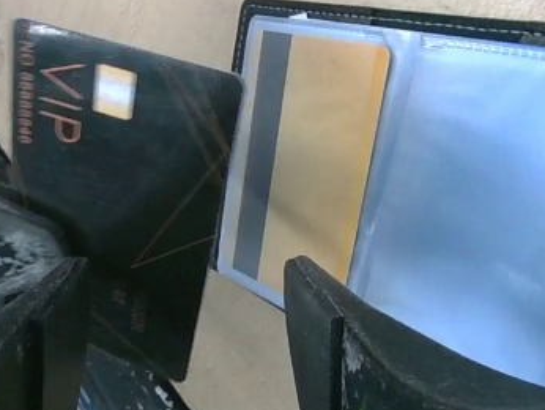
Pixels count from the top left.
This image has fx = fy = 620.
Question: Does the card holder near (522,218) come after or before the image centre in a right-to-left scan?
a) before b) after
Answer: a) before

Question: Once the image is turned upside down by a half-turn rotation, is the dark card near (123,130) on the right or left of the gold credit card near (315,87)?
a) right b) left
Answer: a) right

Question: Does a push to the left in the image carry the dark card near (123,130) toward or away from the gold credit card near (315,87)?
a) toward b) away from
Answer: b) away from

